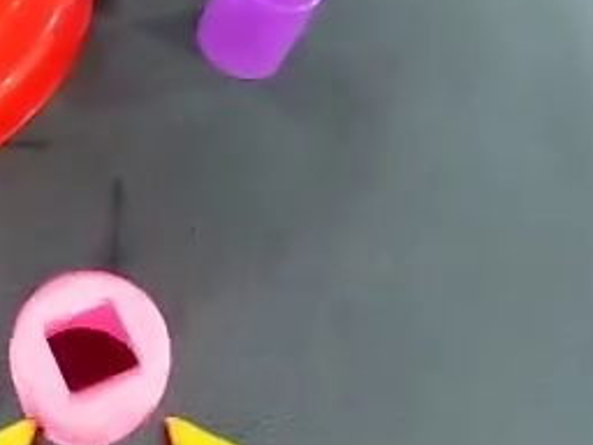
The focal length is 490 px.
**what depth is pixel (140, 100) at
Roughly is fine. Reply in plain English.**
Along the camera's viewing axis, pixel (140, 100) is 16 cm out.

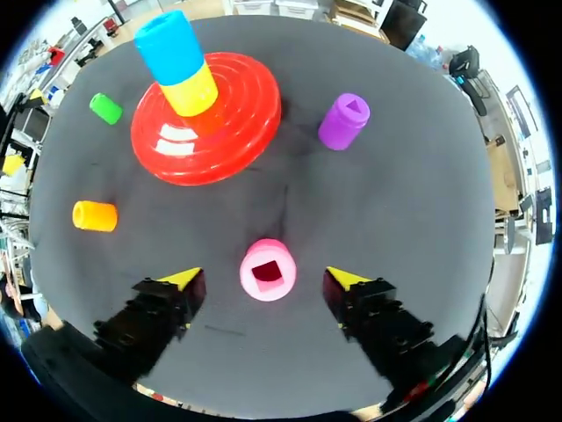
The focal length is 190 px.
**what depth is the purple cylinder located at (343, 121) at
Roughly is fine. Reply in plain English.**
Along the camera's viewing axis, the purple cylinder located at (343, 121) is 13 cm out.

